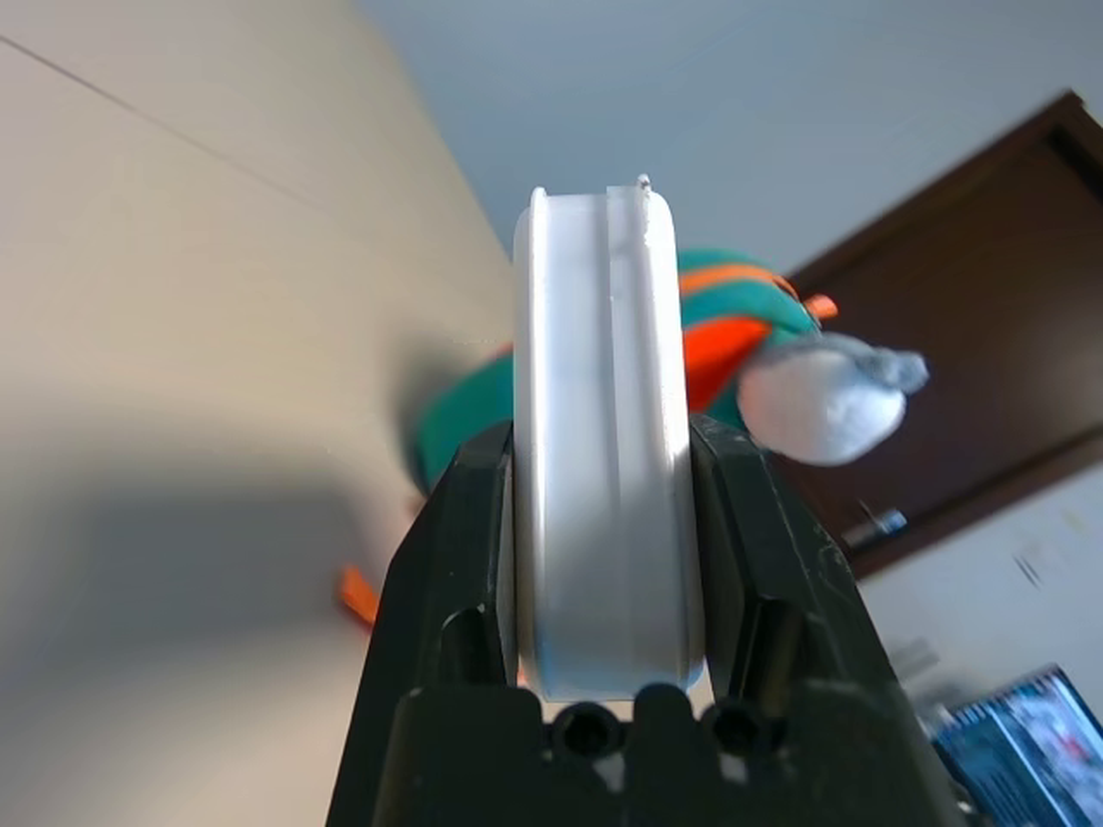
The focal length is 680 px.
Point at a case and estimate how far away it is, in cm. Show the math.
Pixel: (604, 485)
Endpoints: (588, 196), (614, 698)
Size in pixels = sqrt((614 - 588)^2 + (698 - 196)^2) = 503 px
Real size ≈ 8.6 cm
Distance from the camera = focal length * real size / size in pixels = 680 * 8.6 / 503 = 11.6 cm
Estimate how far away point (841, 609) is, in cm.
7.6
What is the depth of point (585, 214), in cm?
12.5
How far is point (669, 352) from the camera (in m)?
0.116
